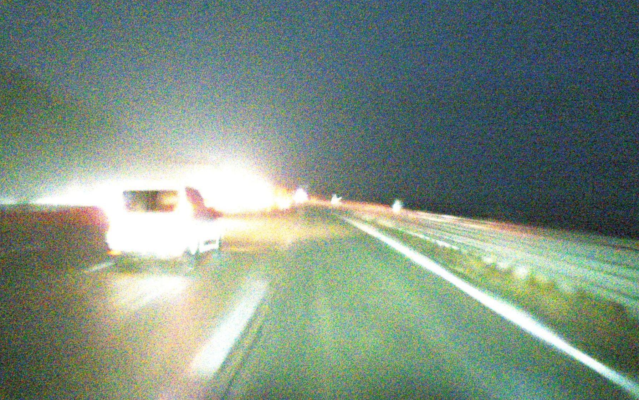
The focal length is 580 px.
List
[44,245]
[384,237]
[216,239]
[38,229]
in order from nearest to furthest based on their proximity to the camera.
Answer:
[216,239]
[44,245]
[384,237]
[38,229]

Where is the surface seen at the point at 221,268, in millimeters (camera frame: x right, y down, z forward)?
(-2098, 1391, 12360)

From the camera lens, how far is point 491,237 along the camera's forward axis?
12296mm

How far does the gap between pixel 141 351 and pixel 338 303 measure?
3310mm

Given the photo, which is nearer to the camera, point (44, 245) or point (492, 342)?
point (492, 342)

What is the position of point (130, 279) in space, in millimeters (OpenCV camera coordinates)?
(-3494, 1397, 10738)

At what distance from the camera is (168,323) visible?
282 inches

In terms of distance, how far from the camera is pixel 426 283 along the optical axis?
34.4 feet

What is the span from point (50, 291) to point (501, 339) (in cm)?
705

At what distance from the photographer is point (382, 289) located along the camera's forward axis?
9.72m

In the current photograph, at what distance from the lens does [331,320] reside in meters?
7.28

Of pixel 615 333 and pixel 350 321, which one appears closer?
pixel 615 333

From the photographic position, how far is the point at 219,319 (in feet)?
24.3

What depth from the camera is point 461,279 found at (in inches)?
432

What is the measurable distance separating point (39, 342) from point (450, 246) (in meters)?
12.2

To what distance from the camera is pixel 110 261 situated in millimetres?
10689

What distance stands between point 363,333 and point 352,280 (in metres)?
3.98

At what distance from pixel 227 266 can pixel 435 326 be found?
6736 mm

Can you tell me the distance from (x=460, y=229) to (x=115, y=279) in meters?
8.36

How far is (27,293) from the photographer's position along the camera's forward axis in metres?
9.24

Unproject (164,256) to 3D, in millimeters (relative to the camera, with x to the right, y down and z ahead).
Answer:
(-2873, 1005, 10744)

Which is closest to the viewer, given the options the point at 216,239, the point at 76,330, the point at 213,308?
the point at 76,330

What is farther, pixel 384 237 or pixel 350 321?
pixel 384 237
